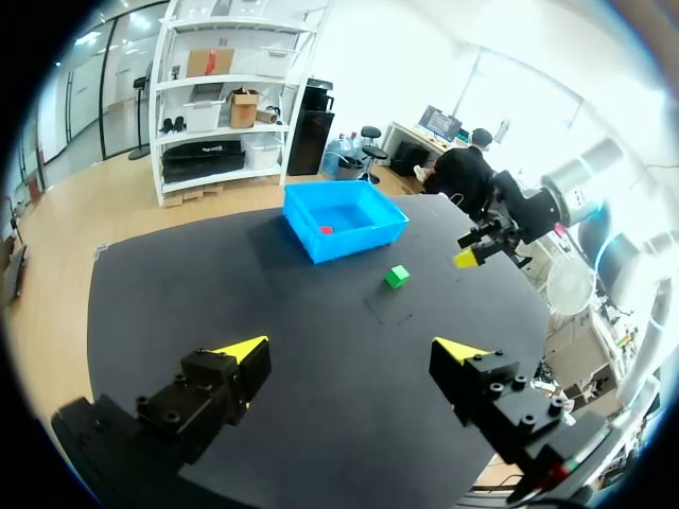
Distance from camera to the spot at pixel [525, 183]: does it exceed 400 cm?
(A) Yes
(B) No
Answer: B
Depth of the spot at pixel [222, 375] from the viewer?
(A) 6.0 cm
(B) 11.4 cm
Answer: A
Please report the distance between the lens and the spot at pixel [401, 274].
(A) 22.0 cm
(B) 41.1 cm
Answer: B
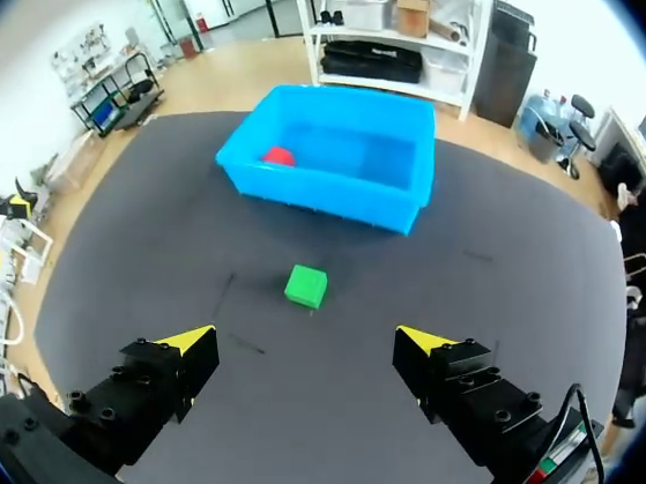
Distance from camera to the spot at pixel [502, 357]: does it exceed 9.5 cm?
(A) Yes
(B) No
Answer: A
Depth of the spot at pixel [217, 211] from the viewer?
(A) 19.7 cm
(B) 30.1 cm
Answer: B
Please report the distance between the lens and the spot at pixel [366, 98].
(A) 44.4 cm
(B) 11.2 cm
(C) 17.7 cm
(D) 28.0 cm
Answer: D
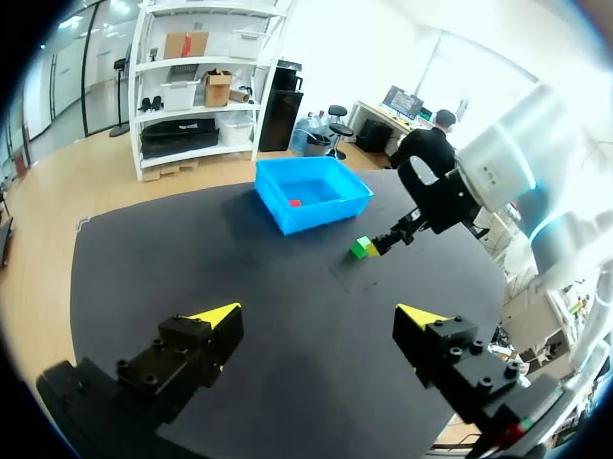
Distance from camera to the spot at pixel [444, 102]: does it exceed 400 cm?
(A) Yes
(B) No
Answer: B
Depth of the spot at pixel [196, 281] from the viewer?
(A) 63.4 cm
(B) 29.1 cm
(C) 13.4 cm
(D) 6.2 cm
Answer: B
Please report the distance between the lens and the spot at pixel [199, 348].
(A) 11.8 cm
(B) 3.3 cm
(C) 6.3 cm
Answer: C
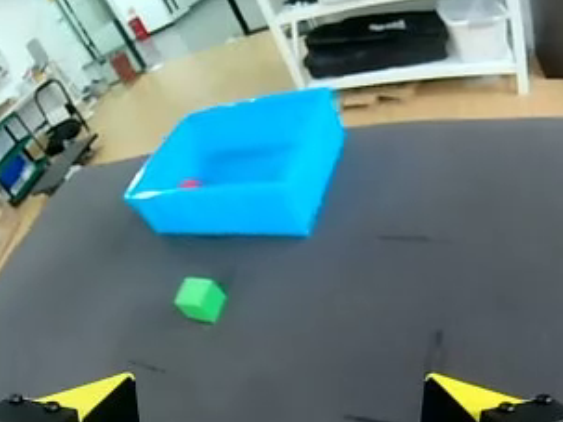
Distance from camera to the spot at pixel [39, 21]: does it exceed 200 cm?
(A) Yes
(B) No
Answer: A
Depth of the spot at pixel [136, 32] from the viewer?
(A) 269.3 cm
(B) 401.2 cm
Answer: B
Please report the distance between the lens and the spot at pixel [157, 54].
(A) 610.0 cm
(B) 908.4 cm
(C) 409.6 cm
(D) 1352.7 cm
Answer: C
